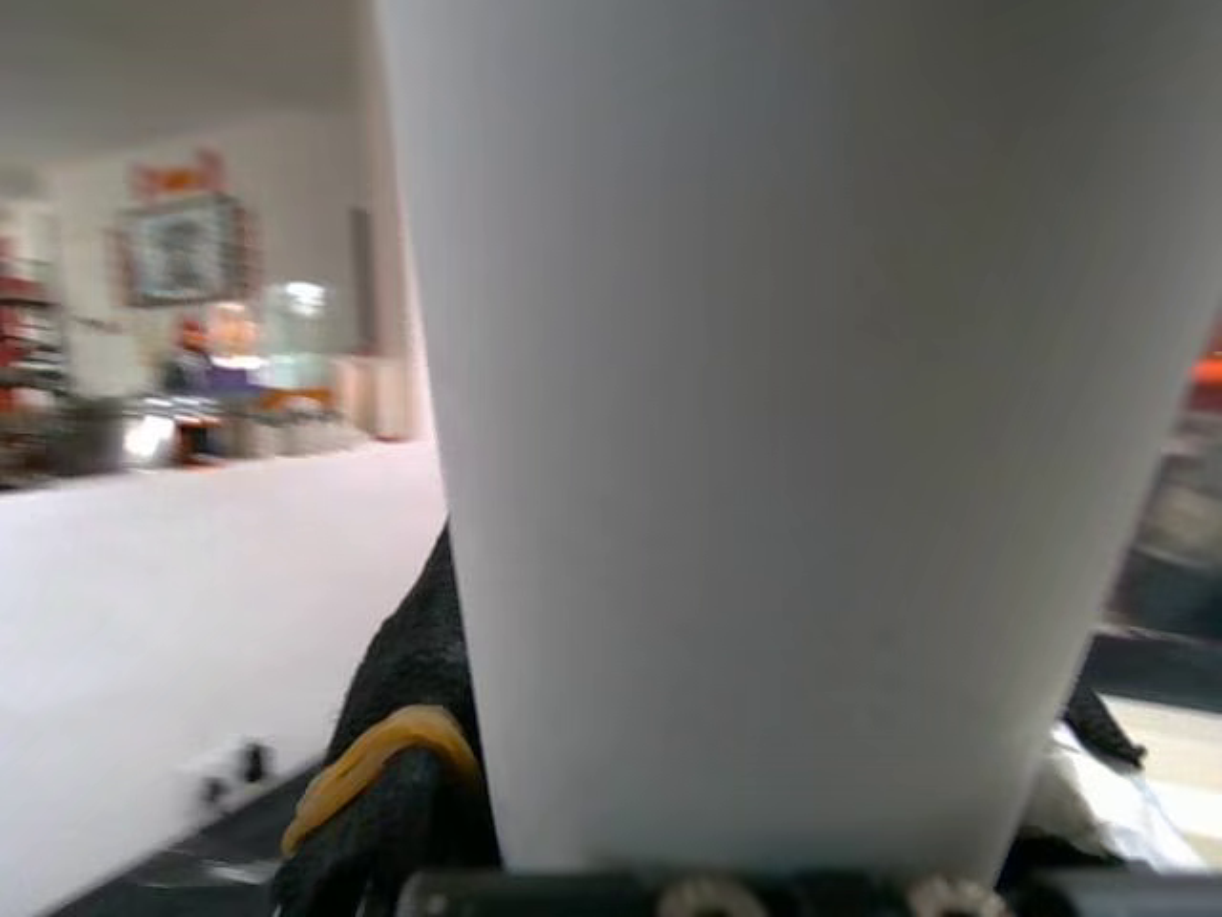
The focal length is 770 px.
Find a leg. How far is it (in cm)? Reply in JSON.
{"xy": [743, 421], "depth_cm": 4.6}
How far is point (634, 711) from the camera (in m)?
0.057
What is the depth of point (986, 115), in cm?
4.0
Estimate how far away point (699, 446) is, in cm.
4.7
